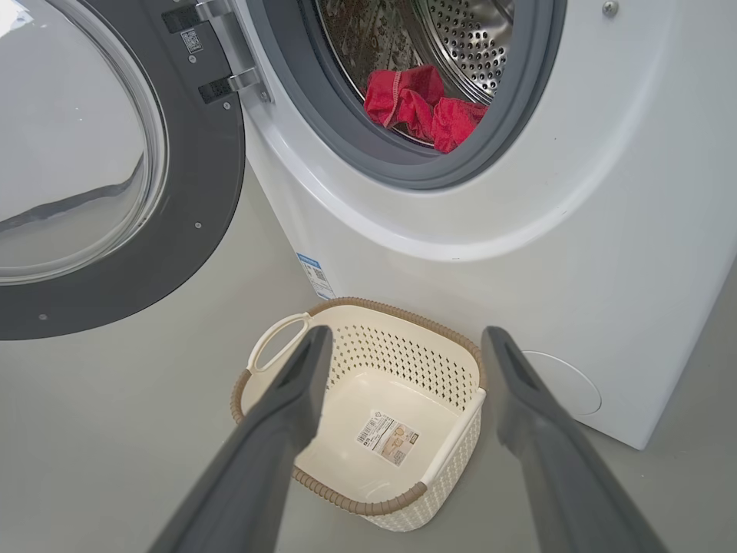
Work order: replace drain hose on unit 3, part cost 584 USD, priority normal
<question>Pick the farther one: the spot at (500, 496) or the spot at (404, 368).</question>
<answer>It's the spot at (404, 368).</answer>
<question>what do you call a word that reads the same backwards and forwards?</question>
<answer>A palindrome</answer>
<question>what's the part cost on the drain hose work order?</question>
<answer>The part cost is 584 USD.</answer>
<question>Does the spot at (575, 190) appear closer to the camera than the spot at (299, 208) in this picture? Answer yes or no.</question>
<answer>yes</answer>
<question>What's the z-distance of the spot at (539, 300) from the camera? Roughly is fine.</question>
<answer>That's 348 mm.</answer>
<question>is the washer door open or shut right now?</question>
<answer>Wide open</answer>
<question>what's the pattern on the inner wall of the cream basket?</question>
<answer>Rows of small holes</answer>
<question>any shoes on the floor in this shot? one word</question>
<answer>No</answer>
<question>How far is the point at pixel (425, 107) from where the picture was taken? Roughly is fine.</question>
<answer>About 423 mm.</answer>
